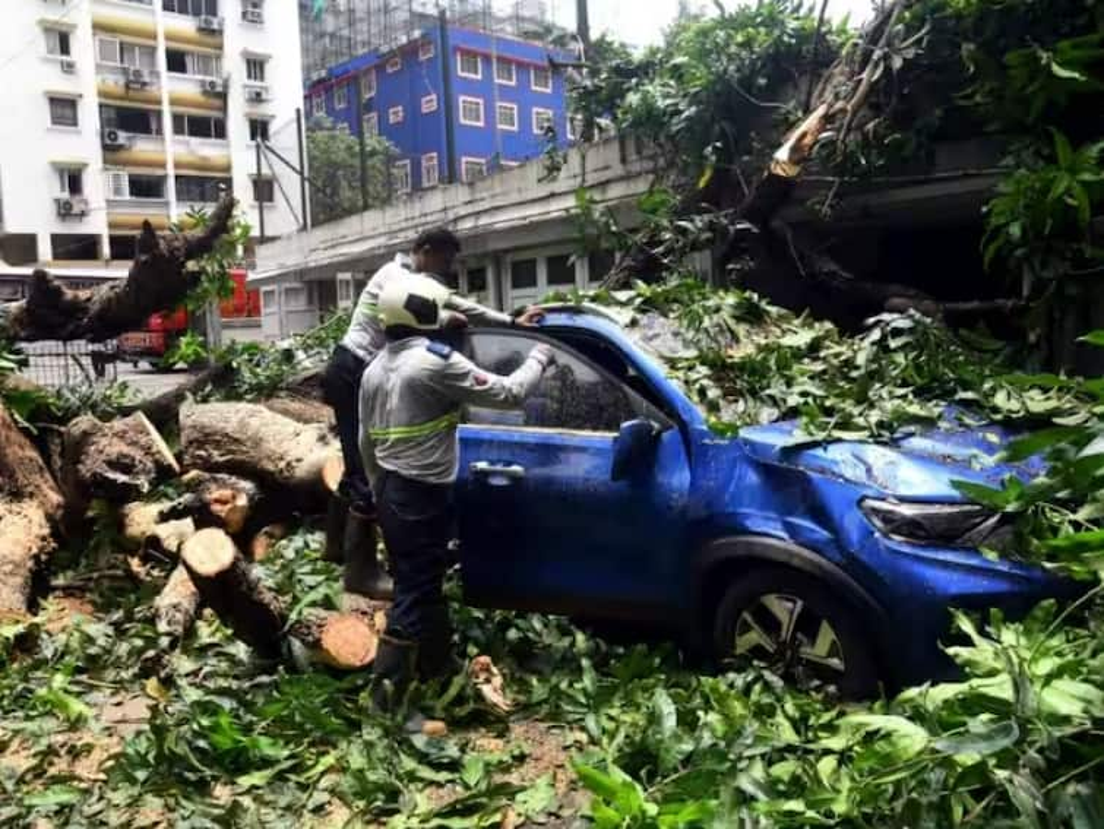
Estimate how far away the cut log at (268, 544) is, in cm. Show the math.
Opposite edges: (282, 524), (253, 560)
Actual span ≈ 31.2 cm
Span in the image = √((282 − 253)² + (560 − 524)²) = 46 px
Focal length ≈ 970 px
Distance = focal length × actual span / span in the image = 970 × 31.2 / 46 = 657.9 cm
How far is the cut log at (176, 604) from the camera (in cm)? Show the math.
Opposite edges: (191, 578), (157, 632)
Actual span ≈ 34.1 cm
Span in the image = √((191 − 157)² + (632 − 578)²) = 64 px
Distance = focal length × actual span / span in the image = 970 × 34.1 / 64 = 516.8 cm
